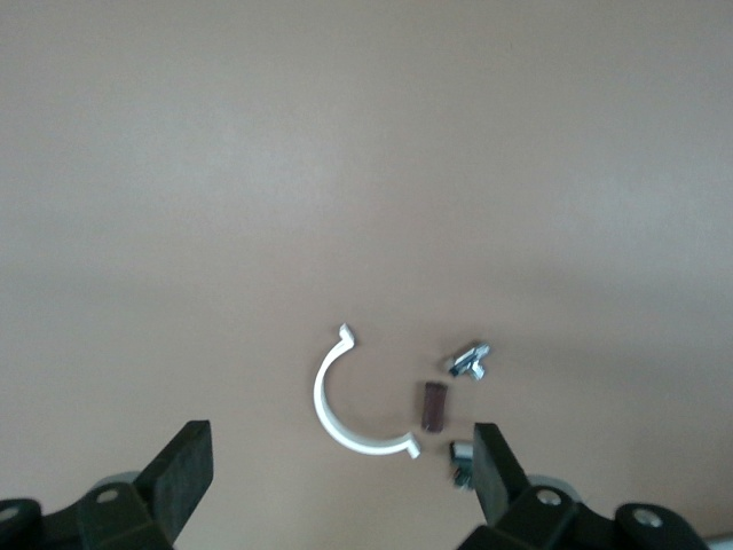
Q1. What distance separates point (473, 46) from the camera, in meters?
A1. 0.532 m

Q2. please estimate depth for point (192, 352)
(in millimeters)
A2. 611 mm

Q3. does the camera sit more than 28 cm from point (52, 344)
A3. Yes

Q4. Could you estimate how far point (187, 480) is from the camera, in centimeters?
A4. 13.2 cm

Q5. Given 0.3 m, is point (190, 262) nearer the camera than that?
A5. No

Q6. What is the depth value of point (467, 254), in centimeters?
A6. 56.6 cm

